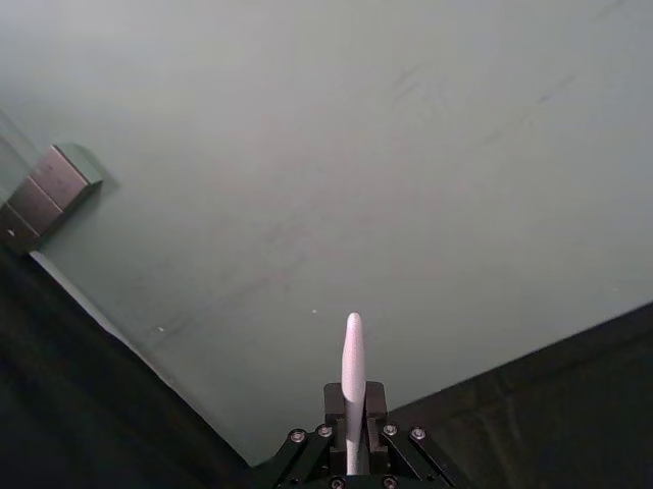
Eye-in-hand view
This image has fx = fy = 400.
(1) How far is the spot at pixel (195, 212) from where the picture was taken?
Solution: about 73.5 centimeters
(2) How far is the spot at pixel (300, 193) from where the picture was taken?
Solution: about 68.4 centimeters
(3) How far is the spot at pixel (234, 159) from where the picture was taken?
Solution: about 68.2 centimeters
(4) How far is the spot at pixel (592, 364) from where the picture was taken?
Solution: about 33.8 centimeters
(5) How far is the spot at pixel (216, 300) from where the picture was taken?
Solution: about 80.3 centimeters
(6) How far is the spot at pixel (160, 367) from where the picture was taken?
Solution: about 90.4 centimeters
